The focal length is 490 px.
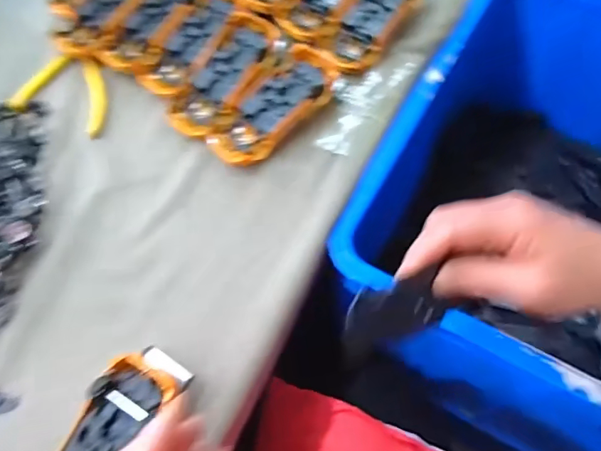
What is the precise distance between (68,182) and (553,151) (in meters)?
0.627

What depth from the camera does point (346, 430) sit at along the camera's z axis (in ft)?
1.578

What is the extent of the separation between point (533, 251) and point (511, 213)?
25 mm

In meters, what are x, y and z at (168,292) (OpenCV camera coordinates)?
(-0.110, 0.055, 0.409)

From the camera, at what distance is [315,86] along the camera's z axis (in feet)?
1.504

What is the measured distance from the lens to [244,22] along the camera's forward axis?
48.1cm

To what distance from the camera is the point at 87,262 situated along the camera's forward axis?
41.5cm

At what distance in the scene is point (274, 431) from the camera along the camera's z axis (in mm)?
533

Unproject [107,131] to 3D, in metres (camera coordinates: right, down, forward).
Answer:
(-0.187, -0.090, 0.478)

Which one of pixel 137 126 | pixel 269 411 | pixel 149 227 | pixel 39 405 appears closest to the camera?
pixel 39 405

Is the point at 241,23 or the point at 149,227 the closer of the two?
the point at 149,227

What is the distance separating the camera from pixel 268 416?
0.542 metres

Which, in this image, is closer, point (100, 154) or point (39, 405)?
point (39, 405)

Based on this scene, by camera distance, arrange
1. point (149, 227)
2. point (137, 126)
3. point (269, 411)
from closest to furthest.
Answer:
point (149, 227) → point (137, 126) → point (269, 411)

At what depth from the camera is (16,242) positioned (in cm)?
41.7

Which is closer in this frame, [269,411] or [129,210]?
[129,210]

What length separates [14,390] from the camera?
38.2 cm

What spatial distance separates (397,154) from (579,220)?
20.3 cm

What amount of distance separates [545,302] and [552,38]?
643 millimetres

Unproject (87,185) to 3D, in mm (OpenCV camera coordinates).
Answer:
(-194, -37, 451)

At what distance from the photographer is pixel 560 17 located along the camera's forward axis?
2.407 ft

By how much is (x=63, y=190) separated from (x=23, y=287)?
0.092 m

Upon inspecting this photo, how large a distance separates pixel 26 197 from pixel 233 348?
23.5cm
